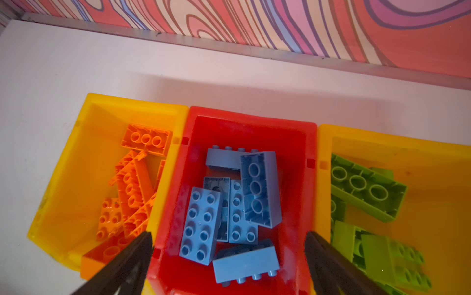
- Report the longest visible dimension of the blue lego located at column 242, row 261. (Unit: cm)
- About 6.1 centimetres.
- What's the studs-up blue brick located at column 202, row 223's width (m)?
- About 0.032 metres.
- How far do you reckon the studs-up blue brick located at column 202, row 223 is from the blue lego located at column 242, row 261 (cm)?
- About 5.1 centimetres.
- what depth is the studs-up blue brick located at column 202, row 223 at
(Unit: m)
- About 0.165 metres.
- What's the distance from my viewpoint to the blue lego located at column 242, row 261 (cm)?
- About 15.7 centimetres.
